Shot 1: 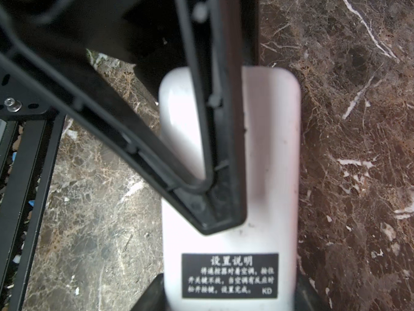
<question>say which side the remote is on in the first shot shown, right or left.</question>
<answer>Right.</answer>
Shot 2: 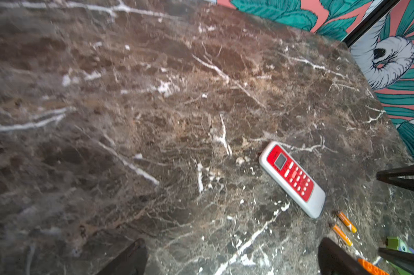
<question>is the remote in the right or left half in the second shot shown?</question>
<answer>Right.</answer>
